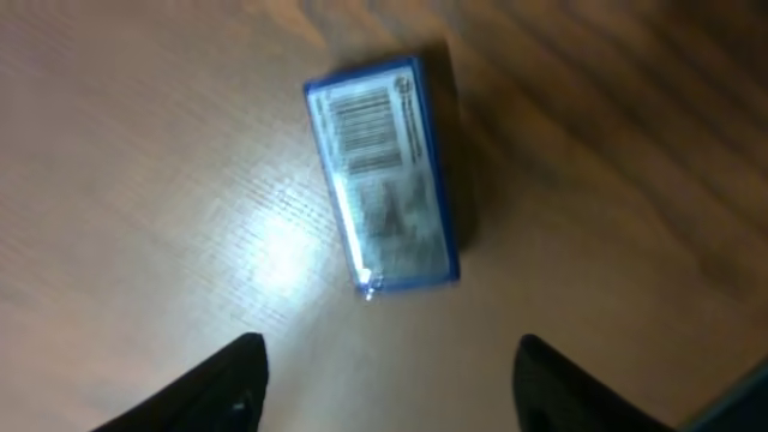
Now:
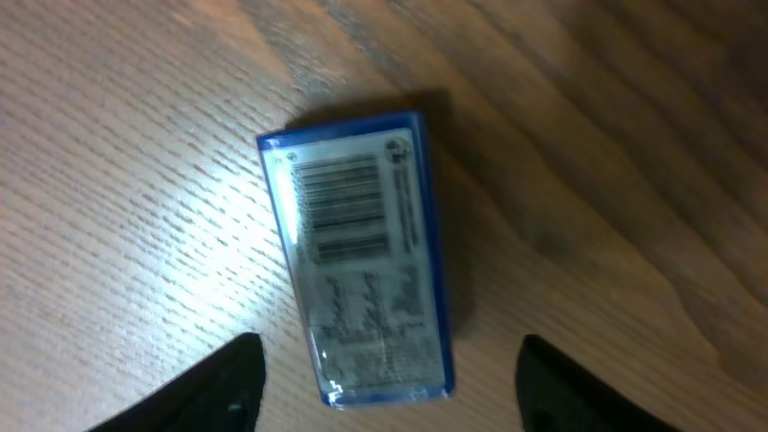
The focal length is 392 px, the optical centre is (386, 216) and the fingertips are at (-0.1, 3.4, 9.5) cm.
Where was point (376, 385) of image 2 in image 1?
[396, 273]
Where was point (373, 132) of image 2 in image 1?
[385, 71]
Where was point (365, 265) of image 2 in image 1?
[383, 176]
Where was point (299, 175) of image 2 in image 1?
[332, 109]
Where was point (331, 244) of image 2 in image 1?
[358, 162]
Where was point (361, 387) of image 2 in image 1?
[385, 274]
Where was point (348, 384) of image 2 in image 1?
[375, 271]
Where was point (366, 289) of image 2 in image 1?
[385, 196]
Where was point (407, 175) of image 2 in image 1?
[410, 101]
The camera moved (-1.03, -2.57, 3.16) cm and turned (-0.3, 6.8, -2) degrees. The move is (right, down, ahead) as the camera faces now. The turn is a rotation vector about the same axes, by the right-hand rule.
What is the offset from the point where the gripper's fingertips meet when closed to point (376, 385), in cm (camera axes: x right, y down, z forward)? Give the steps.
Match in image 1: (396, 273)
Lens distortion: small
With the camera's turn undone = (396, 273) rotated by (0.3, -6.8, 2) degrees = (347, 271)
Disparity in y = 271 - 385 = -114 px
Pixels from centre = 271 - 216 = 55 px
Depth = (focal length × move down - pixels from centre × move ahead) / disparity = (392 × (-2.57) - 55 × 3.16) / (-114) = (-1007.44 - 173.8) / (-114) = -1181.24 / (-114) = 10.4 cm
Right of the camera = (x - centre x) × depth / focal length = (376 - 386) × 10.4 / 392 = -0.3 cm
Down from the camera = (y - centre y) × depth / focal length = (385 - 216) × 10.4 / 392 = 4.5 cm
Offset = (right, down, depth) - fingertips = (-0.3, 4.5, 10.4) - (-0.1, 3.4, 9.5) = (-0.2, 1.1, 0.9) cm
Between the fingers? maybe
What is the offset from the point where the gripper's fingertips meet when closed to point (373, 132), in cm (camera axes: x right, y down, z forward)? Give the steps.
Match in image 1: (385, 71)
Lens distortion: small
With the camera's turn undone = (385, 71) rotated by (0.3, -6.8, 2) degrees = (343, 67)
Disparity in y = 67 - 132 = -65 px
Pixels from centre = 67 - 216 = -149 px
Depth = (focal length × move down - pixels from centre × move ahead) / disparity = (392 × (-2.57) - (-149) × 3.16) / (-65) = (-1007.44 - (-470.84)) / (-65) = -536.6 / (-65) = 8.3 cm
Right of the camera = (x - centre x) × depth / focal length = (373 - 386) × 8.3 / 392 = -0.3 cm
Down from the camera = (y - centre y) × depth / focal length = (132 - 216) × 8.3 / 392 = -1.8 cm
Offset = (right, down, depth) - fingertips = (-0.3, -1.8, 8.3) - (-0.1, 3.4, 9.5) = (-0.2, -5.2, -1.2) cm
Between the fingers? no
